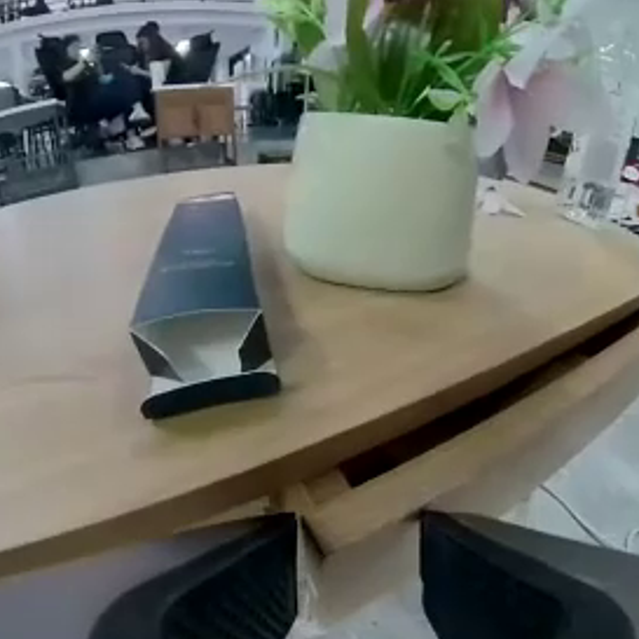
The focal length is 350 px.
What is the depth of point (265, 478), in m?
0.094
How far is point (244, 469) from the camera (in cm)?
8.9
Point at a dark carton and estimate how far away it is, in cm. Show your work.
Position in the image: (200, 303)
Edge pixels: (134, 317), (255, 292)
Size in pixels = sqrt((255 - 134)^2 + (317 - 292)^2) = 124 px
Physical size: about 4.2 cm
Distance = focal length * physical size / size in pixels = 350 * 4.2 / 124 = 11.9 cm
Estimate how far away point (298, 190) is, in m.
0.166
